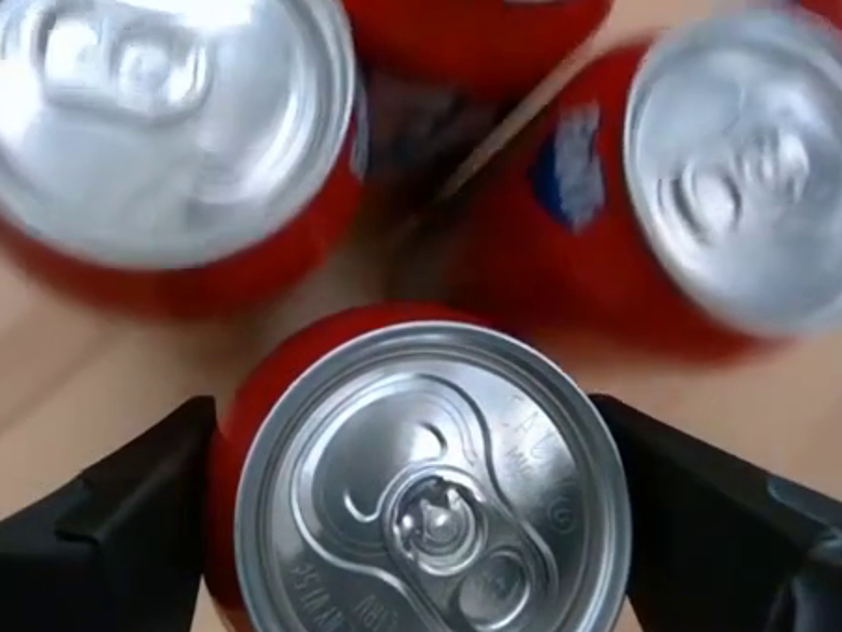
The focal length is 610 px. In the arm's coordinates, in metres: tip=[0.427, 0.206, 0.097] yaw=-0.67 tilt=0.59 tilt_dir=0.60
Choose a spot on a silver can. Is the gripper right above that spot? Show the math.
Silver can: at (766, 146)
Going straight down, the gripper lands at: (408, 440)
Offset right in the picture ≈ 0.050 m
Offset up in the picture ≈ 0.046 m
Picture right, in the arm's axes = (cos(yaw), sin(yaw)) = (cos(-0.67), sin(-0.67)) = (0.784, -0.621)
Picture up, in the arm's axes = (-sin(yaw), cos(yaw)) = (0.621, 0.784)
Move = offset right * picture right + offset up * picture up = 0.050 * (0.784, -0.621) + 0.046 * (0.621, 0.784) = (0.068, 0.005) m
Target = tip + move = (0.427, 0.206) + (0.068, 0.005) = (0.495, 0.211) m
Distance to move = sqrt(0.068^2 + 0.005^2) = 0.068 m
Lined up (within 0.02 m)? 0.068 >= 0.02, so no
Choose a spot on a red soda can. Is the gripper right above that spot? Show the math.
Red soda can: at (692, 217)
Going straight down, the gripper lands at: (408, 440)
Offset right in the picture ≈ 0.036 m
Offset up in the picture ≈ 0.034 m
Picture right, in the arm's axes = (cos(yaw), sin(yaw)) = (cos(-0.67), sin(-0.67)) = (0.784, -0.621)
Picture up, in the arm's axes = (-sin(yaw), cos(yaw)) = (0.621, 0.784)
Move = offset right * picture right + offset up * picture up = 0.036 * (0.784, -0.621) + 0.034 * (0.621, 0.784) = (0.049, 0.004) m
Target = tip + move = (0.427, 0.206) + (0.049, 0.004) = (0.476, 0.210) m
Distance to move = sqrt(0.049^2 + 0.004^2) = 0.049 m
Lined up (within 0.02 m)? 0.049 >= 0.02, so no
